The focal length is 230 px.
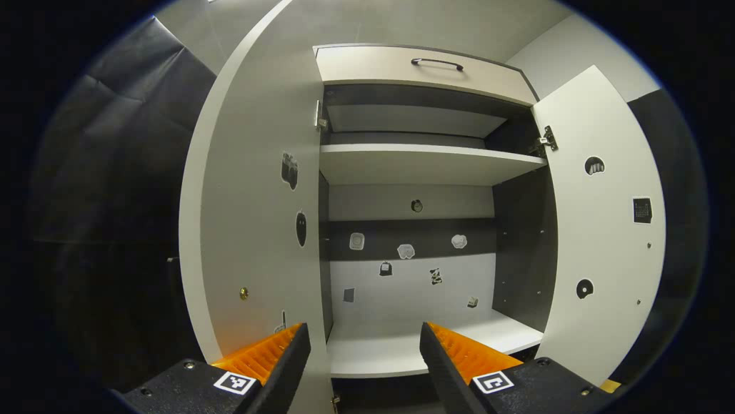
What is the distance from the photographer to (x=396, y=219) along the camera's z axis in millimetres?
583

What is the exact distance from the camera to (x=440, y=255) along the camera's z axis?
57.0cm

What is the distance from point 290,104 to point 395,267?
0.494 m

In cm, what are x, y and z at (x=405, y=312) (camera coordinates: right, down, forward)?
(10.5, 32.2, 55.4)

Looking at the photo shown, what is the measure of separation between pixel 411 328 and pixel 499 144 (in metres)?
0.622

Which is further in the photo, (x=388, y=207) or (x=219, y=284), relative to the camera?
(x=388, y=207)

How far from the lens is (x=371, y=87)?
409mm

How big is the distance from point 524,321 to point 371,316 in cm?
41.4

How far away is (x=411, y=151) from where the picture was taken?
0.371 metres

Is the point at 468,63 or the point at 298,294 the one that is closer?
the point at 298,294

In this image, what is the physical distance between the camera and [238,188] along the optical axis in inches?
4.58

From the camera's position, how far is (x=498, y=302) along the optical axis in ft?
1.718

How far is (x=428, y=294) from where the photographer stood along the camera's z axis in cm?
55.9

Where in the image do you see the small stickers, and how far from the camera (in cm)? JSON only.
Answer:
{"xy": [406, 252], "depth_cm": 57.3}

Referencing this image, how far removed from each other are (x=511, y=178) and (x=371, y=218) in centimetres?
38.9

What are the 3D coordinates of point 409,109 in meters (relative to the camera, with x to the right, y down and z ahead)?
(0.102, -0.269, 0.503)

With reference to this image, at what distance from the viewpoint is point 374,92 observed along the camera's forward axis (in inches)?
16.87

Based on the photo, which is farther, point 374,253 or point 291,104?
point 374,253
